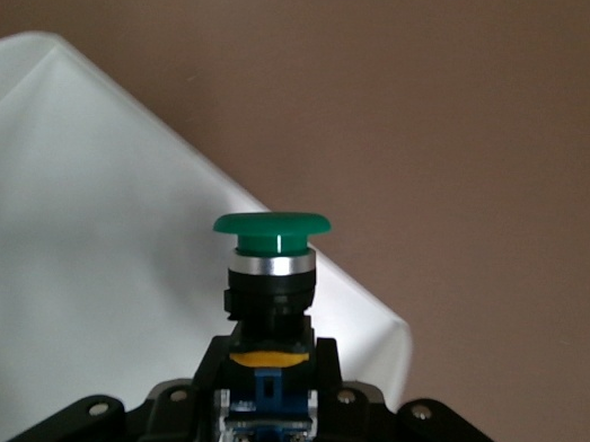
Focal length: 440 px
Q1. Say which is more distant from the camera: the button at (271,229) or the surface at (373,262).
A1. surface at (373,262)

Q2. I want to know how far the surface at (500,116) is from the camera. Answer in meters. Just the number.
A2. 0.342

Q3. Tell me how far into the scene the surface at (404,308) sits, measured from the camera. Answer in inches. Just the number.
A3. 13.1

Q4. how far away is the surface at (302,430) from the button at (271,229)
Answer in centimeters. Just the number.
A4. 5.8

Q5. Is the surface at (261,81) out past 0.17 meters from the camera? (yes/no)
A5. yes

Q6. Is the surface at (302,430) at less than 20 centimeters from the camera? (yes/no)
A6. yes

